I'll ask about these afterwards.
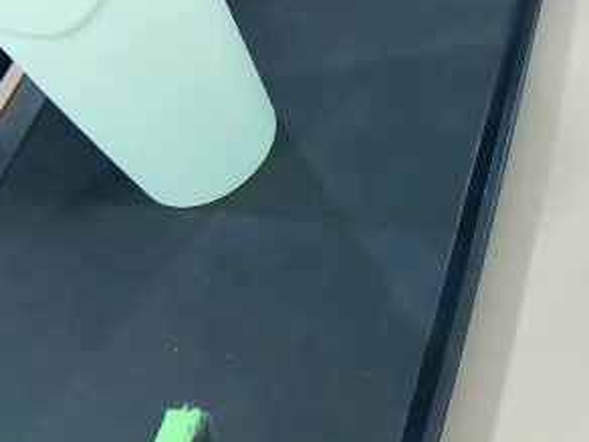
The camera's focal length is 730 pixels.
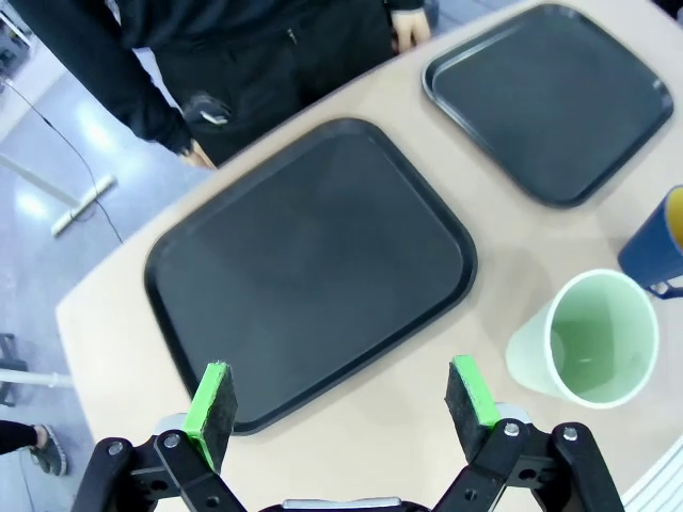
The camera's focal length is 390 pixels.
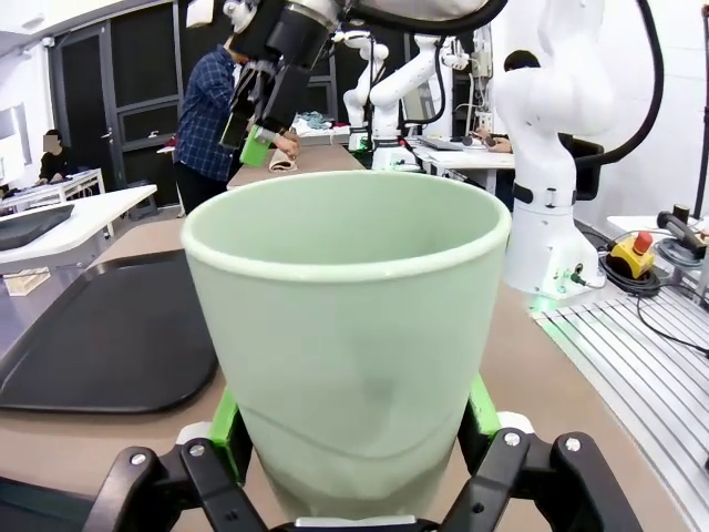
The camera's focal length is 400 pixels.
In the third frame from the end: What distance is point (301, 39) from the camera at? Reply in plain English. The camera depth at point (301, 39) is 32.6 cm.
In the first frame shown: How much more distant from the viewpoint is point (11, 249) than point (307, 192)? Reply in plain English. Along the optical axis, point (11, 249) is offset behind point (307, 192) by 4.4 cm.
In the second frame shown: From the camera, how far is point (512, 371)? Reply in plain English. Point (512, 371) is at a depth of 33.5 cm.
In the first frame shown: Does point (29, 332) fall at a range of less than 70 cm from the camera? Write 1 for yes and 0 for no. 1
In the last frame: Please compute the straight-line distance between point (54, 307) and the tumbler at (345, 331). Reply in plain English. A straight line from point (54, 307) to the tumbler at (345, 331) would be 52.7 cm long.
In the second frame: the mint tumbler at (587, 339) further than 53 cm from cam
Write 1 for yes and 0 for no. 0
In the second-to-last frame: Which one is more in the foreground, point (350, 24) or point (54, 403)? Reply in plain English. Between point (350, 24) and point (54, 403), the one closer to the camera is point (350, 24).
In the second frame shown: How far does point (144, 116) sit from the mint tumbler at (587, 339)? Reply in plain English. A string stretched from the mint tumbler at (587, 339) to point (144, 116) would measure 63.5 cm.
